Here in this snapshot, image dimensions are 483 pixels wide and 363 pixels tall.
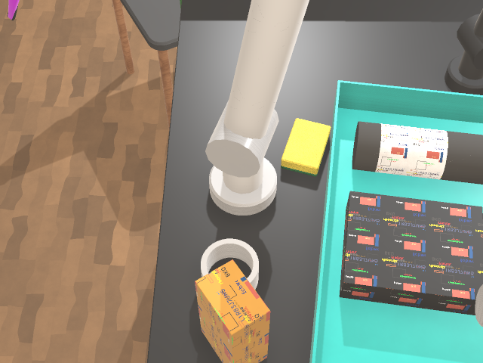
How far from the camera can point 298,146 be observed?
1.250 m

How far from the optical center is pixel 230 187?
1.178 metres

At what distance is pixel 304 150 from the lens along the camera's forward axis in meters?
1.243

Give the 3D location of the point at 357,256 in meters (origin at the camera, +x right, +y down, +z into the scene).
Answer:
(0.185, 0.120, 1.077)

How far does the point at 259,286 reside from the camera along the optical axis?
3.658ft

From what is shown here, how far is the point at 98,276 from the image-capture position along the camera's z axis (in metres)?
1.891

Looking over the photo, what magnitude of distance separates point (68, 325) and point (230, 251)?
2.806 feet

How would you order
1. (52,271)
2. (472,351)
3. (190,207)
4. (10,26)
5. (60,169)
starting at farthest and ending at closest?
(10,26) → (60,169) → (52,271) → (190,207) → (472,351)

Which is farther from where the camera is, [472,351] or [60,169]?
[60,169]

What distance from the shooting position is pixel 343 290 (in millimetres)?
1077

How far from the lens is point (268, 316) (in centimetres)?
91.4

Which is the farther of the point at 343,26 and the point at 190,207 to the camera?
the point at 343,26

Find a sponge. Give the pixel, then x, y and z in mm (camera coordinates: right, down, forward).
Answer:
(306, 147), at (120, -64, 1249)

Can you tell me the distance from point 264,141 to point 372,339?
35.5 centimetres

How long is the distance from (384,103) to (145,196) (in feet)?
3.135

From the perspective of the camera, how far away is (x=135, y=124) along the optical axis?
2211 millimetres

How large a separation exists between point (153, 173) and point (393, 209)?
3.635 ft

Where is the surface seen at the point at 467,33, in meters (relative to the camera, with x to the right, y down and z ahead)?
(0.429, -0.280, 1.276)
